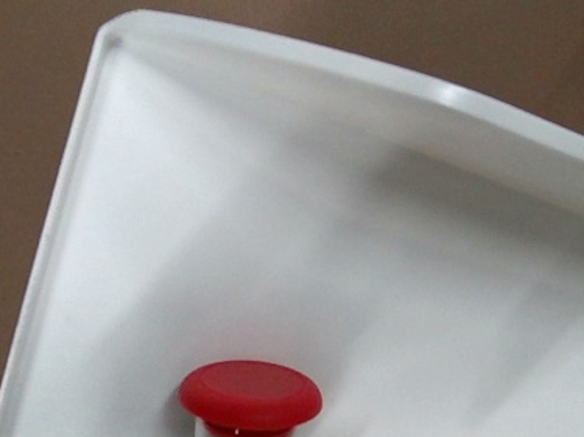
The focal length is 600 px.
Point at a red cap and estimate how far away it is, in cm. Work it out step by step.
Location: (249, 400)
Edge pixels: (181, 402), (321, 402)
Apparent size = 321 − 181 = 140 px
Physical size ≈ 3.7 cm
Depth = focal length × physical size / apparent size = 600 × 3.7 / 140 = 15.9 cm
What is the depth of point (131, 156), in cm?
15.7
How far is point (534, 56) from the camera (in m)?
0.330
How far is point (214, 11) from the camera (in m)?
0.296
